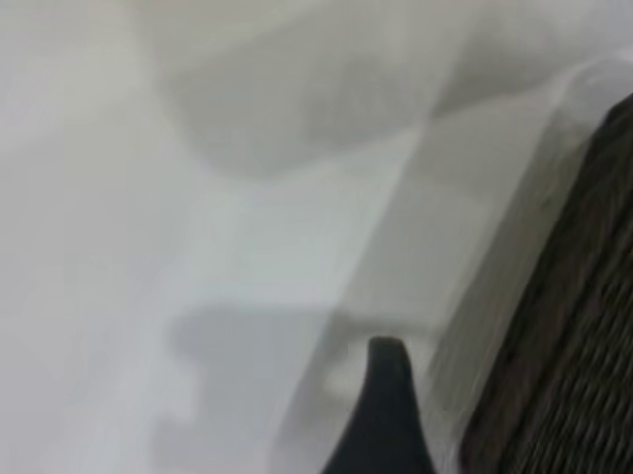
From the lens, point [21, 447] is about 32.4 centimetres away.
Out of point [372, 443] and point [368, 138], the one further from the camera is point [368, 138].
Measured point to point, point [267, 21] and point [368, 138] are 9.6 centimetres apart.
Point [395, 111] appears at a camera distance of 36.9 centimetres.
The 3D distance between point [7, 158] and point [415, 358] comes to 26.1 centimetres.
